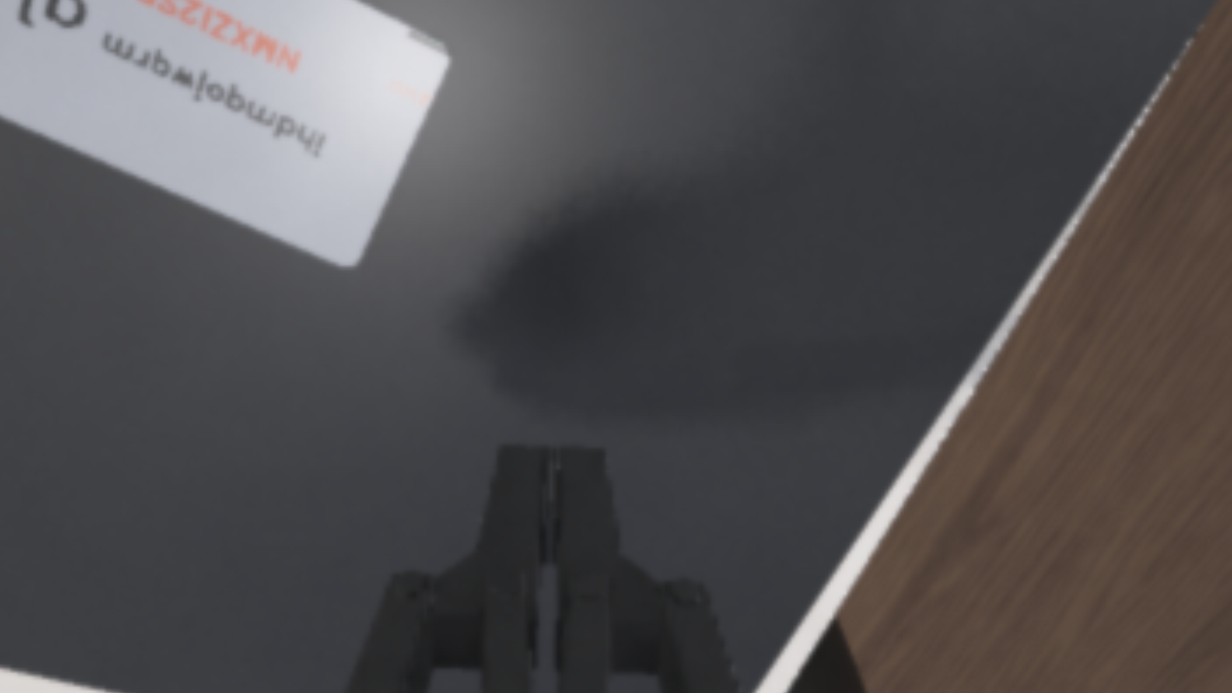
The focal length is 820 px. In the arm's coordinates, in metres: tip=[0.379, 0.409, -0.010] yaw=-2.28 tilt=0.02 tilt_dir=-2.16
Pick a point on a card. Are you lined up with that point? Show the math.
Card: at (190, 54)
Spot straight below the gripper: (551, 385)
Gap right in the image ~ -0.072 m
Gap up in the image ~ 0.076 m
Image right, in the arm's axes = (cos(yaw), sin(yaw)) = (cos(-2.28), sin(-2.28)) = (-0.651, -0.759)
Image up, in the arm's axes = (-sin(yaw), cos(yaw)) = (0.759, -0.651)
Move = gap right * image right + gap up * image up = -0.072 * (-0.651, -0.759) + 0.076 * (0.759, -0.651) = (0.105, 0.005) m
New position = tip + move = (0.379, 0.409) + (0.105, 0.005) = (0.484, 0.414) m
Length of the move = sqrt(0.105**2 + 0.005**2) = 0.105 m
Lined up (within 0.02 m)? 0.105 >= 0.02, so no
